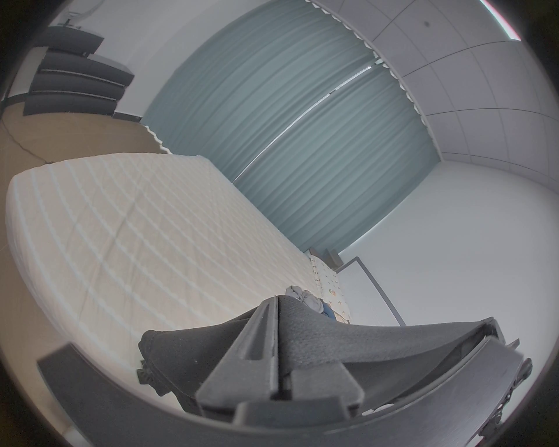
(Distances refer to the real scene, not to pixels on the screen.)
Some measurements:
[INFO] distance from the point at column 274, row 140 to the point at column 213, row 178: 0.8 m.
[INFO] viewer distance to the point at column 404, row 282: 1.1 m.
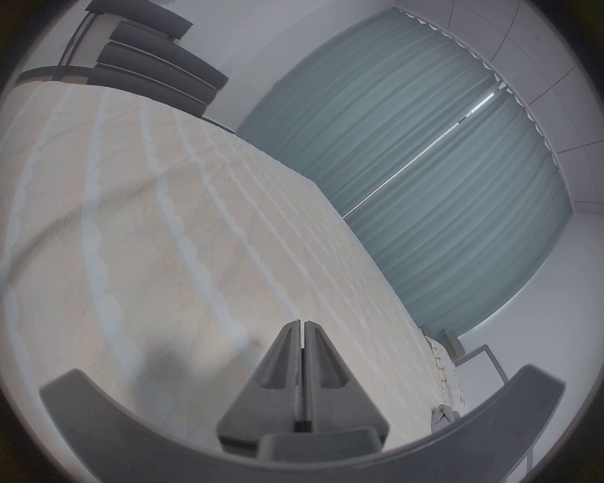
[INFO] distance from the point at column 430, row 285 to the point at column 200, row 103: 2.7 m.
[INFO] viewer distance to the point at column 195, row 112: 1.2 m.
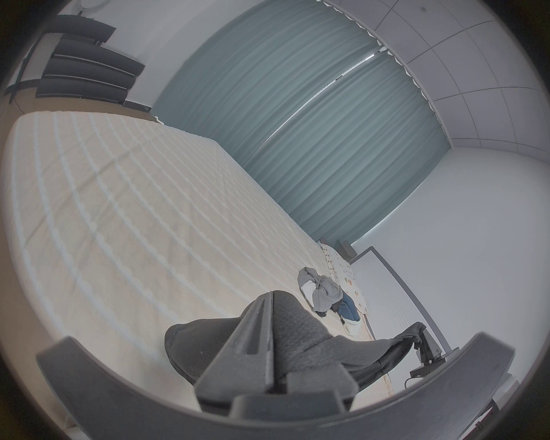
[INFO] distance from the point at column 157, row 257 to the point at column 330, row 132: 1.8 m.
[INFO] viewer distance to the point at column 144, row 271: 0.2 m.
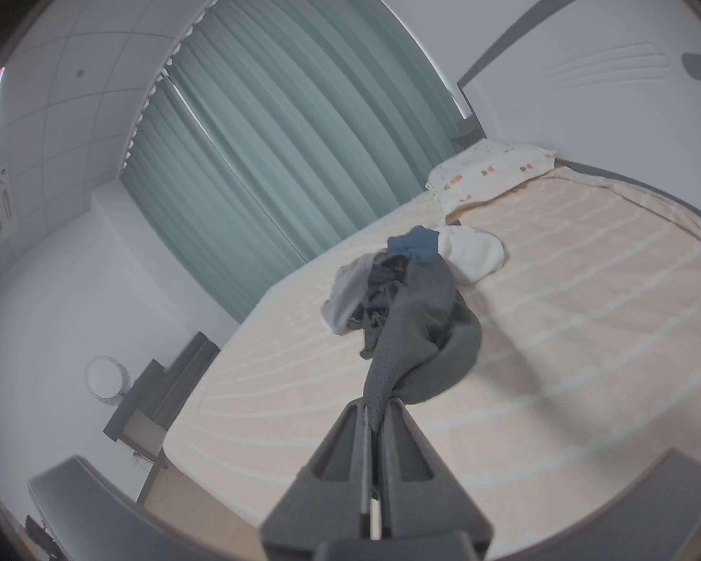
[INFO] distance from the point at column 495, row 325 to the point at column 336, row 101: 1.7 m.
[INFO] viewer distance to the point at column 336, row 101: 1.2 m.
